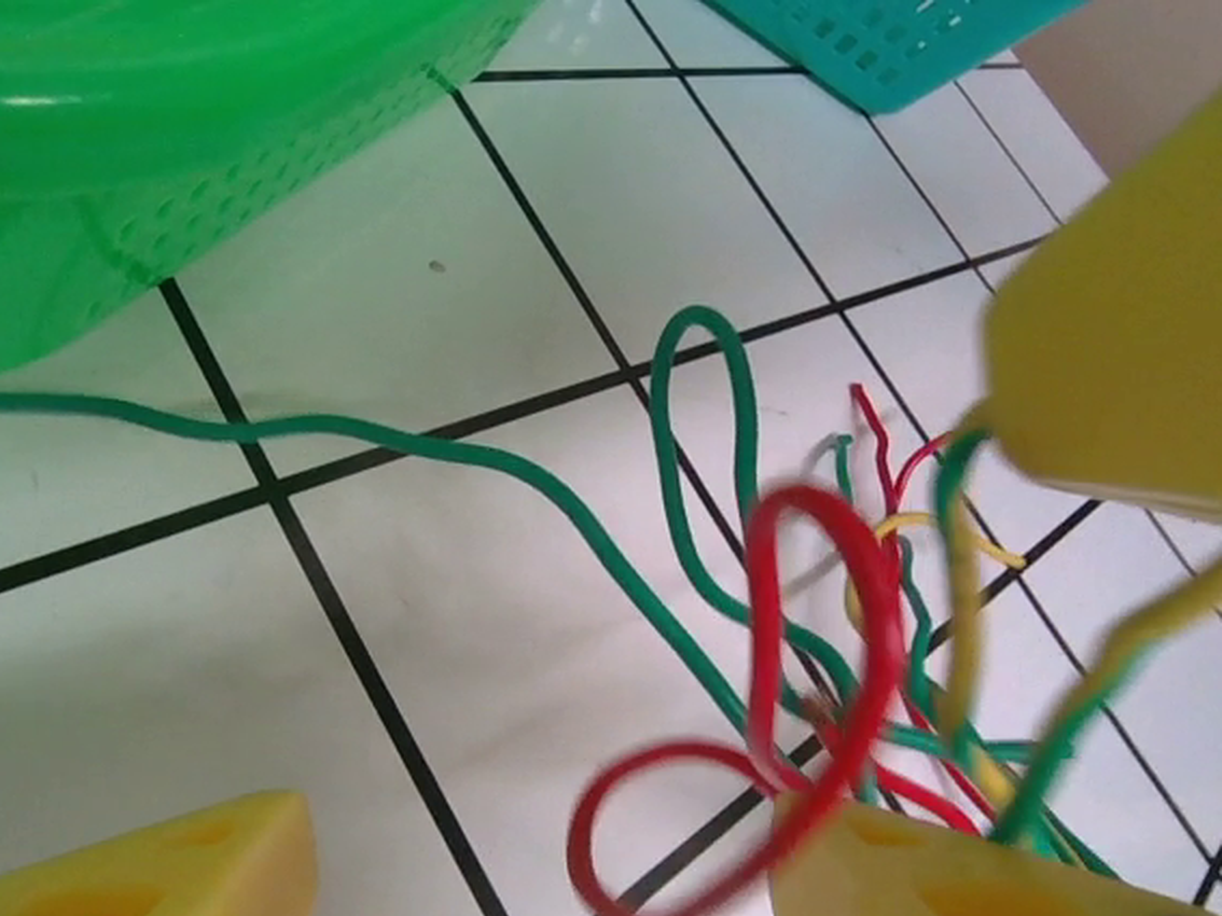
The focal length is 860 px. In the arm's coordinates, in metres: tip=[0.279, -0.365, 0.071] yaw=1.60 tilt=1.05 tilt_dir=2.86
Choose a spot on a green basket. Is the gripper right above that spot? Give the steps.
Green basket: at (50, 151)
Spot straight below the gripper: (367, 886)
Gap right in the picture: about -0.060 m
Gap up in the picture: about 0.041 m
Picture right, in the arm's axes = (cos(yaw), sin(yaw)) = (cos(1.60), sin(1.60)) = (-0.029, 1.000)
Picture up, in the arm's axes = (-sin(yaw), cos(yaw)) = (-1.000, -0.029)
Move = gap right * picture right + gap up * picture up = -0.060 * (-0.029, 1.000) + 0.041 * (-1.000, -0.029) = (-0.039, -0.061) m
Target = tip + move = (0.279, -0.365) + (-0.039, -0.061) = (0.240, -0.426) m
Distance to move = sqrt((-0.039)^2 + (-0.061)^2) = 0.072 m
Lined up (within 0.02 m)? 0.072 >= 0.02, so no
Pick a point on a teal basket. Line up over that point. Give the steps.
Teal basket: at (880, 54)
Spot straight below the gripper: (367, 886)
Gap right in the picture: about 0.158 m
Gap up in the picture: about 0.293 m
Picture right, in the arm's axes = (cos(yaw), sin(yaw)) = (cos(1.60), sin(1.60)) = (-0.029, 1.000)
Picture up, in the arm's axes = (-sin(yaw), cos(yaw)) = (-1.000, -0.029)
Move = gap right * picture right + gap up * picture up = 0.158 * (-0.029, 1.000) + 0.293 * (-1.000, -0.029) = (-0.298, 0.150) m
Target = tip + move = (0.279, -0.365) + (-0.298, 0.150) = (-0.019, -0.215) m
Distance to move = sqrt((-0.298)^2 + 0.150^2) = 0.334 m
Lined up before moving (within 0.02 m)? 0.334 >= 0.02, so no
